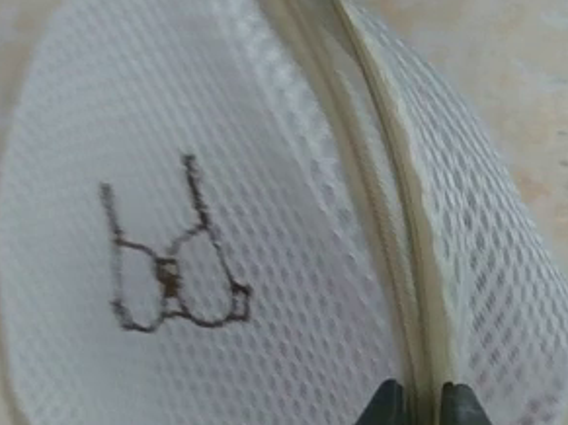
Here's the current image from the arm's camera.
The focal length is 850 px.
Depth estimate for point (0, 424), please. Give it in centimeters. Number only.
32.9
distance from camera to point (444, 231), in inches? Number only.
6.1
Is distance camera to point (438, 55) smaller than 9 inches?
No
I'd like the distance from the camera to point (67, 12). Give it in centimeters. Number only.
22.4
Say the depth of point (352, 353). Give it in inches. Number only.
6.7
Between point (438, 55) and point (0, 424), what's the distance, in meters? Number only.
0.212
